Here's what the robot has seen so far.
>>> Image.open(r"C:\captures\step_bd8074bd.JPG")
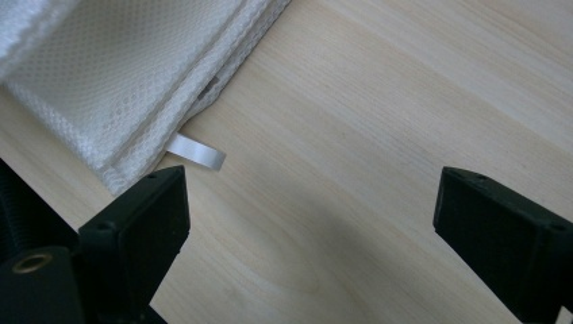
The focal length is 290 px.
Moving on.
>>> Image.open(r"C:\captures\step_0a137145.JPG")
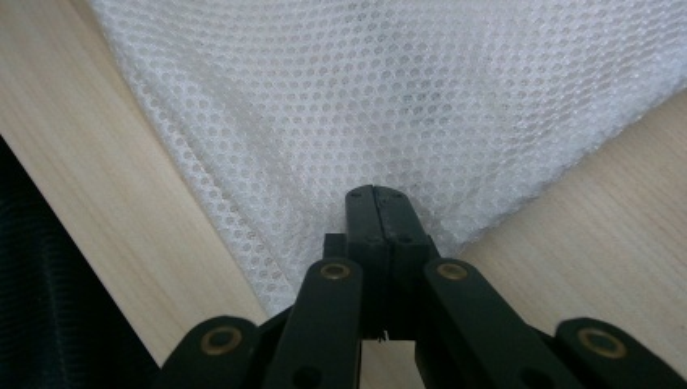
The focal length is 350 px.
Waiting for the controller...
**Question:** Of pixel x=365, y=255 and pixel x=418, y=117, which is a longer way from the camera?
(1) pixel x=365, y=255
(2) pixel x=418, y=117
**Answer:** 2

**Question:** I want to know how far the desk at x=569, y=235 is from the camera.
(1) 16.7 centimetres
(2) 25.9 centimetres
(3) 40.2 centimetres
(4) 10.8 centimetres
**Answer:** 4

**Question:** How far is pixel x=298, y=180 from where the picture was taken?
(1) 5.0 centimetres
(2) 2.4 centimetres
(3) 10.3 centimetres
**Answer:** 3

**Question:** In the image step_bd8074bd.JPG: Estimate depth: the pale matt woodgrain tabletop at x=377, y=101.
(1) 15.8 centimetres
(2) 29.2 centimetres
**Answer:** 1

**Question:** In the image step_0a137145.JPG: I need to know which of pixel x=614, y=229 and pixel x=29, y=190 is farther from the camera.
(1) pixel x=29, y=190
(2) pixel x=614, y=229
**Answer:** 1

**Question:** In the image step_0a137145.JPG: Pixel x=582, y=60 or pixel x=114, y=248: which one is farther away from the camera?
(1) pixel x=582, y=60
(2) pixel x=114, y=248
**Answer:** 2

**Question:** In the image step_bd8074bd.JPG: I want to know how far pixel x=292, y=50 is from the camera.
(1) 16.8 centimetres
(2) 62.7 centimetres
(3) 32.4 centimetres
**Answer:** 1

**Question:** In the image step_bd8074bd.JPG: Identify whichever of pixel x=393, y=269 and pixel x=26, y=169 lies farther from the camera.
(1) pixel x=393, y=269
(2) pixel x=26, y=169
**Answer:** 2

